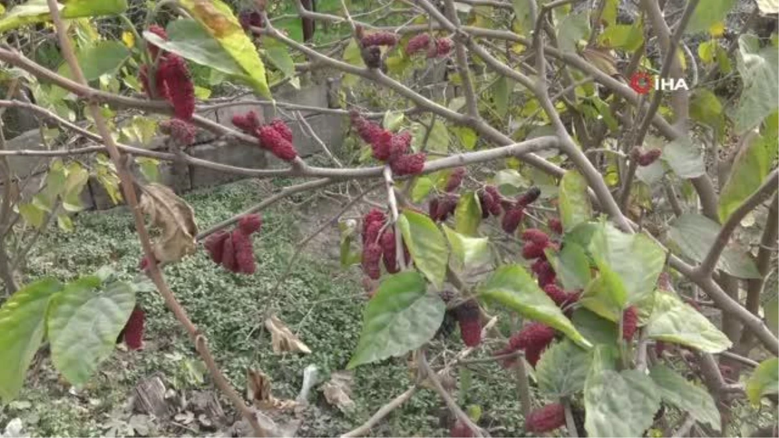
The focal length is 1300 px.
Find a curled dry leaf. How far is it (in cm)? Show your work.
Location: (169, 222)
Opposite edges: (155, 184), (182, 257)
Span in pixels = √((182 − 155)² + (257 − 184)²) = 78 px
Real span ≈ 3.7 cm
Distance from the camera = focal length × real span / span in pixels = 1300 × 3.7 / 78 = 61.7 cm
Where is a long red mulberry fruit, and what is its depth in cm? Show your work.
Location: (178, 85)
Opposite edges: (169, 54), (187, 119)
Span in pixels = √((187 − 169)² + (119 − 54)²) = 67 px
Real span ≈ 3.2 cm
Distance from the camera = focal length × real span / span in pixels = 1300 × 3.2 / 67 = 62.1 cm
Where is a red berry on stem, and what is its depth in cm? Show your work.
Location: (469, 322)
Opposite edges: (467, 301), (472, 346)
Span in pixels = √((472 − 467)² + (346 − 301)²) = 45 px
Real span ≈ 2.2 cm
Distance from the camera = focal length × real span / span in pixels = 1300 × 2.2 / 45 = 63.6 cm
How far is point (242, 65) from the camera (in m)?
0.600
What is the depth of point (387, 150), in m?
0.699
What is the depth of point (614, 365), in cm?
59.3
